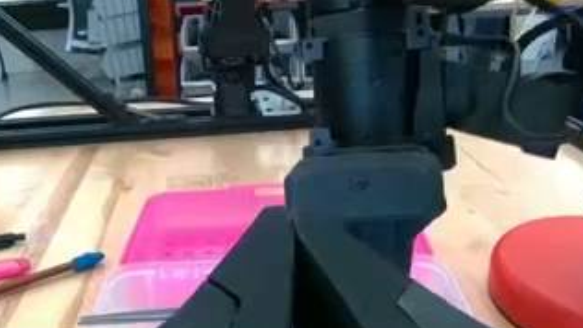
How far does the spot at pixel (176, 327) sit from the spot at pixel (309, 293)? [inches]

1.1

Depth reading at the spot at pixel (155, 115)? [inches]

31.2

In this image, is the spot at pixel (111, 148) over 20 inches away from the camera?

Yes.

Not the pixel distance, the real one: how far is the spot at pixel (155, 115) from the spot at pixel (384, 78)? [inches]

22.6

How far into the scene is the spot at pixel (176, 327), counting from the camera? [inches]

2.5

